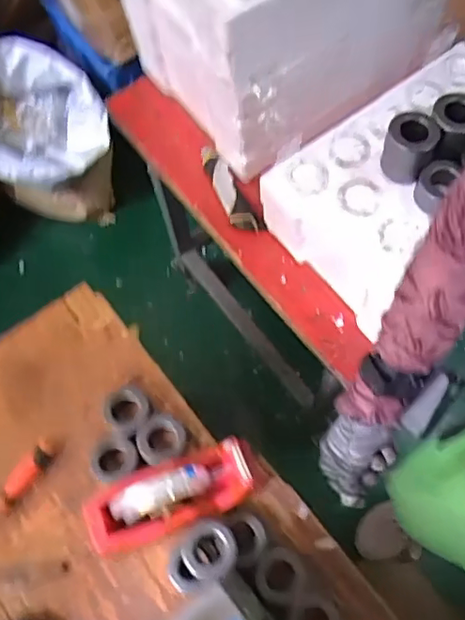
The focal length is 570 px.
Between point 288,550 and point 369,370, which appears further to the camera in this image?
point 288,550

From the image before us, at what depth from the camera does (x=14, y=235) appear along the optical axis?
1530 mm

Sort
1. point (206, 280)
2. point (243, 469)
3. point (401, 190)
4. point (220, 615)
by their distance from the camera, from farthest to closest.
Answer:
point (206, 280), point (401, 190), point (243, 469), point (220, 615)

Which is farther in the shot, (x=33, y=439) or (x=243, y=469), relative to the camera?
(x=33, y=439)

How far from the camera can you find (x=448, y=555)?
2.641 feet

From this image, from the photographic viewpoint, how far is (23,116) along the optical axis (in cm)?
146.3

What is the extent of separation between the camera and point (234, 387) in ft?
4.574

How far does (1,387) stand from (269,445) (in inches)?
27.62

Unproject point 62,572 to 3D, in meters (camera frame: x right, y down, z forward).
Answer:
(-0.206, 0.323, 0.704)

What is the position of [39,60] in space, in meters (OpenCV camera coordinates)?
(-0.429, -0.560, 1.342)

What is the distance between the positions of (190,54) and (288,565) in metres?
0.640

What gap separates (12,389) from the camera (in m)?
0.794

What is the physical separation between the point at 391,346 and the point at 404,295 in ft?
0.168

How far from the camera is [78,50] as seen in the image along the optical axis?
1.348 m

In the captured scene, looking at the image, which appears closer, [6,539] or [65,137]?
[6,539]

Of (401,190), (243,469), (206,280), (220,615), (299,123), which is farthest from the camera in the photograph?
(206,280)

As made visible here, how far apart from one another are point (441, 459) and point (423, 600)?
80.0 centimetres

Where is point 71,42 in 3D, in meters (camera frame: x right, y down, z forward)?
(-0.361, -0.608, 1.353)

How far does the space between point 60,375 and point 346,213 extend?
44.1cm

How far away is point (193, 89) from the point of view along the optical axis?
80.5cm

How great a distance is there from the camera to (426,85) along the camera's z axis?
29.83 inches

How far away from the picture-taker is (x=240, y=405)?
1.375 metres

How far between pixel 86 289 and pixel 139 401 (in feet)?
0.642
